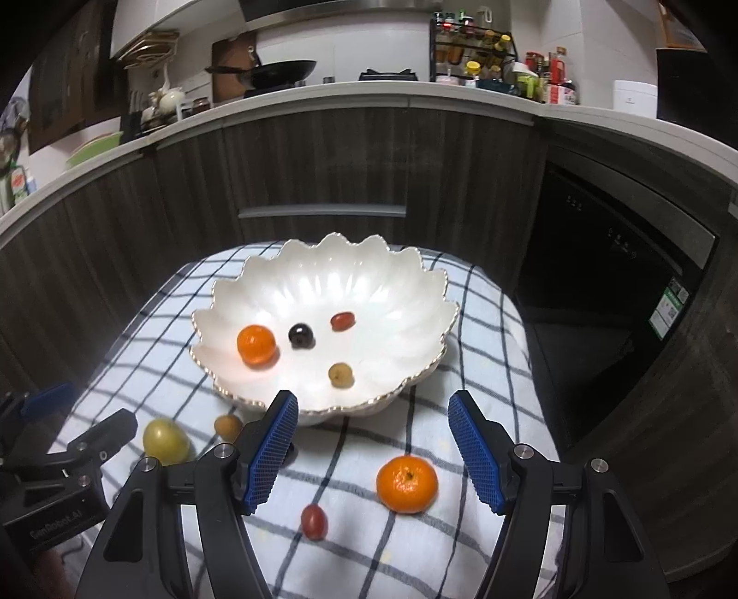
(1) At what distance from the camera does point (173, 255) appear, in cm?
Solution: Estimated at 98.7cm.
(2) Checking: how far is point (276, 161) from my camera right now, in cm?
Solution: 74.9cm, roughly.
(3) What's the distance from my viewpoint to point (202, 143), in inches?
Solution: Roughly 27.6in from the viewpoint.
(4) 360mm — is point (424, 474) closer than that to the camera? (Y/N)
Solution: Y.
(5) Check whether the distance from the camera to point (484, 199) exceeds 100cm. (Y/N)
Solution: N.
